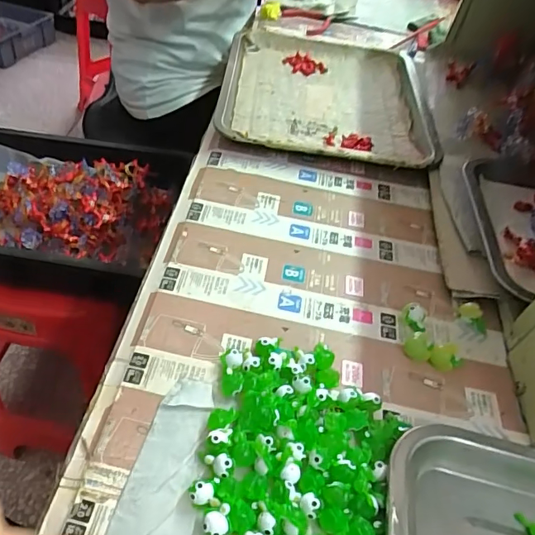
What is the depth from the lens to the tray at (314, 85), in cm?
61.0
